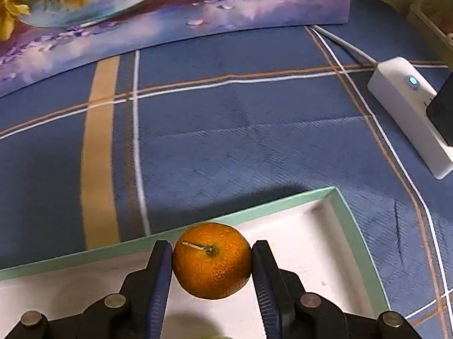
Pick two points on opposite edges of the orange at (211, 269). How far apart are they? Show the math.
True size ≈ 3.2 cm
Endpoints: (211, 222), (211, 299)
Apparent size = 299 − 222 = 77 px
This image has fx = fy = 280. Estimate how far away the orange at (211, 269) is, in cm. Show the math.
Distance from the camera = focal length × true size / apparent size = 280 × 3.2 / 77 = 11.6 cm
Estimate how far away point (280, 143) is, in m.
0.202
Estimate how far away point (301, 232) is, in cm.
17.1
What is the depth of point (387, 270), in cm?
15.2
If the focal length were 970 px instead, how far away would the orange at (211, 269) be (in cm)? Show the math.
Distance from the camera = focal length × true size / apparent size = 970 × 3.2 / 77 = 40.3 cm
